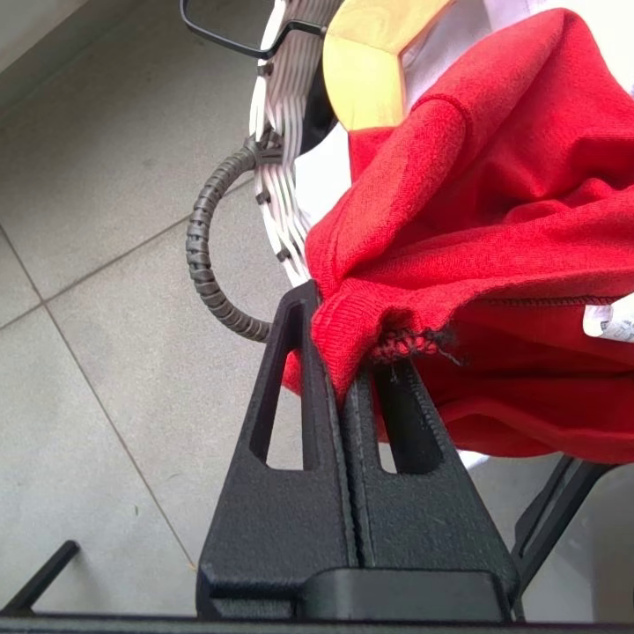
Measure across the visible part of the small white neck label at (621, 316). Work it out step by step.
True size ≈ 1.3 cm
Opposite edges: (619, 341), (624, 297)
Size in the image = sqrt((624 - 619)^2 + (341 - 297)^2) = 44 px
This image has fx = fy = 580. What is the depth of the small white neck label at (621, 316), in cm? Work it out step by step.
Distance = focal length * true size / size in the image = 580 * 1.3 / 44 = 17.1 cm
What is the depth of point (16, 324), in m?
0.854
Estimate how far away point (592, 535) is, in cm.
43.2
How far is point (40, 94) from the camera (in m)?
0.725
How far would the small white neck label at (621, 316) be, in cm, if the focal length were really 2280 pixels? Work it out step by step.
Distance = focal length * true size / size in the image = 2280 * 1.3 / 44 = 67.4 cm
